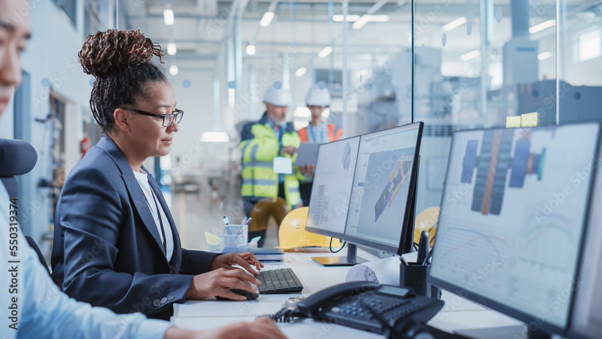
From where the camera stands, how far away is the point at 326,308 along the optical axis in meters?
1.00

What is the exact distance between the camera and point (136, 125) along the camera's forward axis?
145 cm

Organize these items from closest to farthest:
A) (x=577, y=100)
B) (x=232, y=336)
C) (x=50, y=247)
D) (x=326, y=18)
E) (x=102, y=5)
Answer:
(x=232, y=336) < (x=577, y=100) < (x=50, y=247) < (x=102, y=5) < (x=326, y=18)

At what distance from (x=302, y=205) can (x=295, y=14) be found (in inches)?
216

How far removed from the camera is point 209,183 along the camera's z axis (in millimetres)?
7797

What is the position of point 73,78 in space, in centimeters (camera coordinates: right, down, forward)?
(-320, -128, 636)

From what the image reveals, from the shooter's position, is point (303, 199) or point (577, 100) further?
point (303, 199)

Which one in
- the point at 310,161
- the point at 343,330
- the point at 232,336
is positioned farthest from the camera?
the point at 310,161

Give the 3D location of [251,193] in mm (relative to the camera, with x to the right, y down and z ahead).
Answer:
(-480, 233, 4359)

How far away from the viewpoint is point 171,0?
8320mm

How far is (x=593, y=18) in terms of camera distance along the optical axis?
760 centimetres

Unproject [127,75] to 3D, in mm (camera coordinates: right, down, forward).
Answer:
(-555, -300, 1441)

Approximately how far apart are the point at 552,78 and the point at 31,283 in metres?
3.57

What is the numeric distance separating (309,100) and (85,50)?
12.4ft

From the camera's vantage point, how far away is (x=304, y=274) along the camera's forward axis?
158 cm

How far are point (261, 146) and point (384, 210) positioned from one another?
10.3ft

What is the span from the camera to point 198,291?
1.21m

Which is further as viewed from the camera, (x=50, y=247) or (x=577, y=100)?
(x=50, y=247)

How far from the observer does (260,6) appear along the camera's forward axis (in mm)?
8516

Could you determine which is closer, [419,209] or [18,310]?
[18,310]

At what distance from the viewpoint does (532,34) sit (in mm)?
3982

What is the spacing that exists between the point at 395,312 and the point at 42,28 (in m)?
5.52

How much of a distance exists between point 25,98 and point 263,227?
2.88 metres
